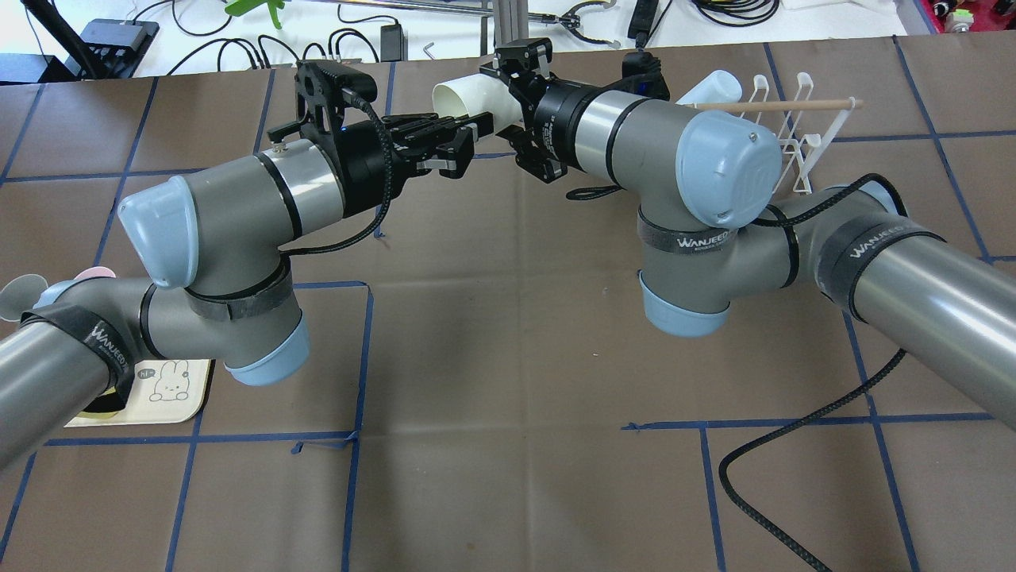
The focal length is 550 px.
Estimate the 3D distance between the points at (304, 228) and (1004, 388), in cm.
47.8
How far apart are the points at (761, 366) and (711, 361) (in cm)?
7.0
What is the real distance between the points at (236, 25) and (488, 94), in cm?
101.2
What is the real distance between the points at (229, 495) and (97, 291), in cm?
41.8
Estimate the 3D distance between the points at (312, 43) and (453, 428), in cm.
91.5
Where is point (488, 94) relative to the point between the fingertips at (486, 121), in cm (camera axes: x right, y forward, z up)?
0.2, -0.6, 2.5
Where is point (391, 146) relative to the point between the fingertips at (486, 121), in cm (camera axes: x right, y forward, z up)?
-7.8, -9.8, -5.1
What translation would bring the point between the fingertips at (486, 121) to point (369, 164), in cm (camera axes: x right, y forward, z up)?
-9.5, -10.9, -6.9
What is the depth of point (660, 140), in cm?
40.4
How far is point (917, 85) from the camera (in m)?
1.00
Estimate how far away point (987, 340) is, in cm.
31.8
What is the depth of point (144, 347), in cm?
47.2
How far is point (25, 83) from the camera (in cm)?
113.7
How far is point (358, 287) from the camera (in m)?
0.90
